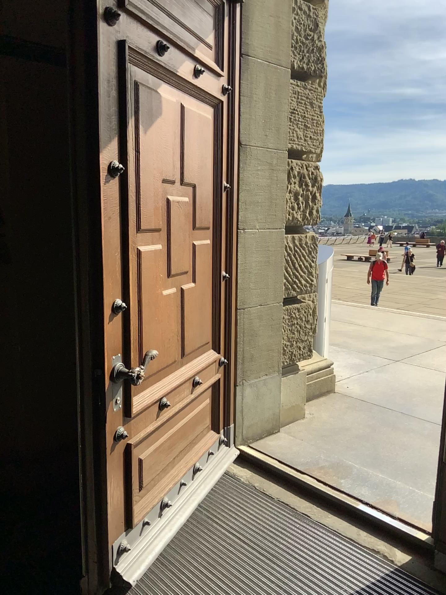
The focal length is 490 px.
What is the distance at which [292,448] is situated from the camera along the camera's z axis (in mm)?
3293

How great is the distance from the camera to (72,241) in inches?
108

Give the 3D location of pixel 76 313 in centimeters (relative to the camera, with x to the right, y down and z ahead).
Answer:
(-54, 9, 185)

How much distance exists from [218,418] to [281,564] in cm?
100

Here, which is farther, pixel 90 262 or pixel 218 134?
pixel 218 134

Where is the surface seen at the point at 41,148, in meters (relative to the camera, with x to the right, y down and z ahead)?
(-0.96, -0.76, 2.63)

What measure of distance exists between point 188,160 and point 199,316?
84 centimetres

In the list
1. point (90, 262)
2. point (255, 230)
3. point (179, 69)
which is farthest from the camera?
point (255, 230)

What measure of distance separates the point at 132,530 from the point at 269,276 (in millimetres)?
1802

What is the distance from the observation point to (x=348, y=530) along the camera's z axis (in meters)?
2.49

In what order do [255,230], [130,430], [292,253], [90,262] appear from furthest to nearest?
[292,253], [255,230], [130,430], [90,262]

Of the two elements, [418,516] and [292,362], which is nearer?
[418,516]

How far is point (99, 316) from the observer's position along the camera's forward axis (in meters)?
1.85

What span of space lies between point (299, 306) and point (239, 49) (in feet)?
5.81

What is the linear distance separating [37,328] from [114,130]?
135cm

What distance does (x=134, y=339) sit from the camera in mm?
2055

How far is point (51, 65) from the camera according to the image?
257 cm

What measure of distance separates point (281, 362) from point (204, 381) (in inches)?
34.6

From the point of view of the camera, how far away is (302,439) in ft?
11.3

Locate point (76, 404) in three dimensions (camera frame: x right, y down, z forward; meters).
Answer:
(-0.57, 0.44, 1.94)

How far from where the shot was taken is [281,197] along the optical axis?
10.9 ft

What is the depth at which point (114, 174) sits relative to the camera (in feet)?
6.09

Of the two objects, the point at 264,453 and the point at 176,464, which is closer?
the point at 176,464
